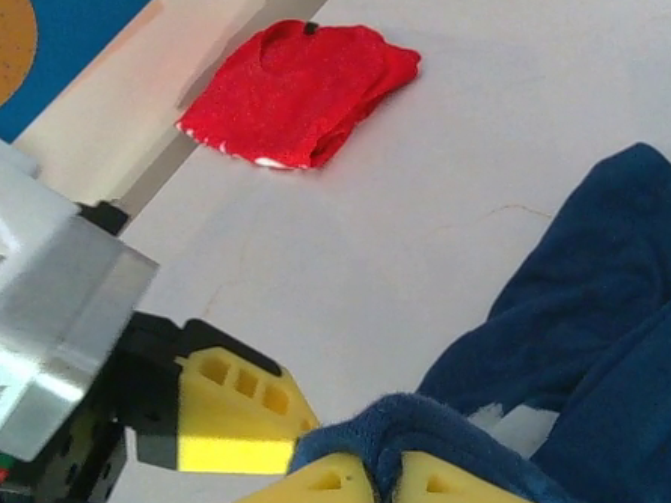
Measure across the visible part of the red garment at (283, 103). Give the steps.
Actual size ~ 19.5 cm
Opposite edges: (231, 153), (363, 27)
Apparent size = sqrt((363 - 231)**2 + (153 - 27)**2) = 182 px
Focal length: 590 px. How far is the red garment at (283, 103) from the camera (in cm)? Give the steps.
Depth = focal length * actual size / apparent size = 590 * 19.5 / 182 = 63.2 cm
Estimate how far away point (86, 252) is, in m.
0.131
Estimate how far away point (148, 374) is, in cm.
19.6
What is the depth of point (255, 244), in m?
0.569
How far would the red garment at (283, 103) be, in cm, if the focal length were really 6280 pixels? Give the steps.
Depth = focal length * actual size / apparent size = 6280 * 19.5 / 182 = 672.9 cm
